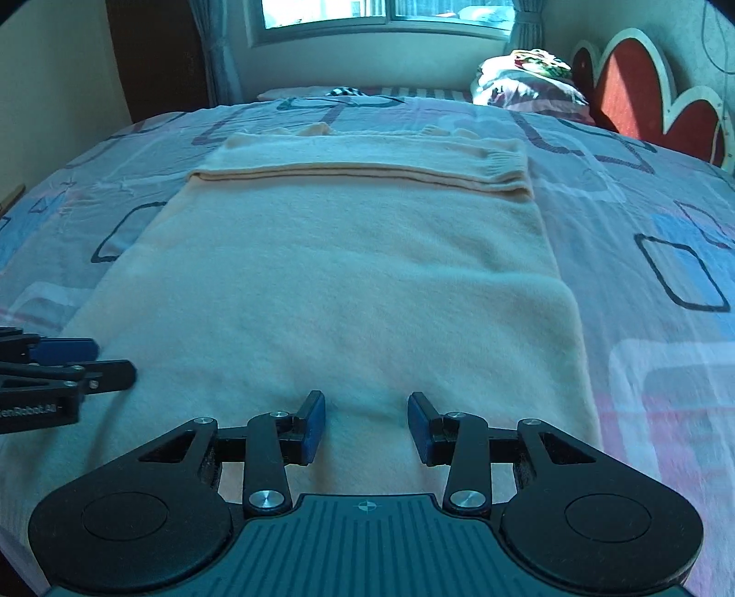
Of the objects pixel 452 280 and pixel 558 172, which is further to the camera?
pixel 558 172

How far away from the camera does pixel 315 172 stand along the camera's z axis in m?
0.329

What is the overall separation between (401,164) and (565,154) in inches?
11.05

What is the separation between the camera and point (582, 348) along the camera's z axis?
0.552 feet

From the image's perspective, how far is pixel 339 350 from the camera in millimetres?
181

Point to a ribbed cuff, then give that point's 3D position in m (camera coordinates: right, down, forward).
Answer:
(502, 163), at (0.143, -0.162, 0.316)

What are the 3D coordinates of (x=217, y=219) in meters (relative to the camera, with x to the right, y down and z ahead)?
(-0.137, -0.089, 0.284)

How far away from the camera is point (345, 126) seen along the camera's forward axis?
466mm

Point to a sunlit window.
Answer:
(381,14)

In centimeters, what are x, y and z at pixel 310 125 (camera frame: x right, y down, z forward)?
(-8.2, -27.7, 43.8)

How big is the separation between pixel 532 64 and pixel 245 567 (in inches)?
71.92

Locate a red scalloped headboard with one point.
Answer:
(643, 100)

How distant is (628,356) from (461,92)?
2.073m

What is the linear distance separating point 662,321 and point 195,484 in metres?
0.293

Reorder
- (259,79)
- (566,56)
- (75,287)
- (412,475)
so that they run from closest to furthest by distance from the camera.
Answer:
(412,475) → (75,287) → (566,56) → (259,79)

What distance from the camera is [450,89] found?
5.615 feet

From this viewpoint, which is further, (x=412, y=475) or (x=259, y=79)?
(x=259, y=79)

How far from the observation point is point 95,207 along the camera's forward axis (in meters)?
0.357

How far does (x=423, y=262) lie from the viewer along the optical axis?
230 mm

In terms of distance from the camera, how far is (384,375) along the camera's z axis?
0.170 m
